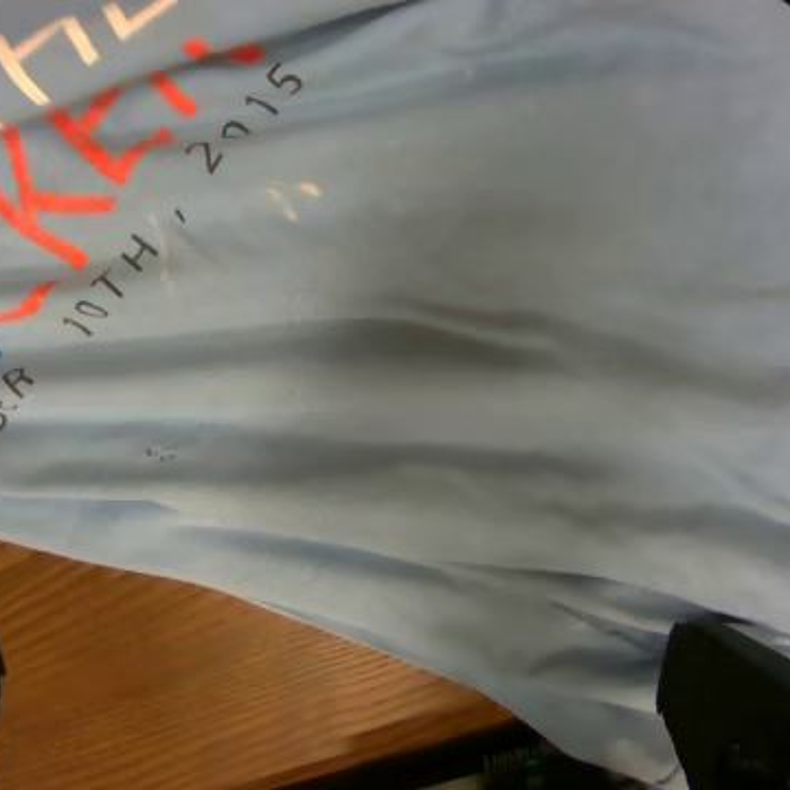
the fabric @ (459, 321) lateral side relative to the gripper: Right
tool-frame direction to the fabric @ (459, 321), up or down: Down
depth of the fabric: 293 millimeters
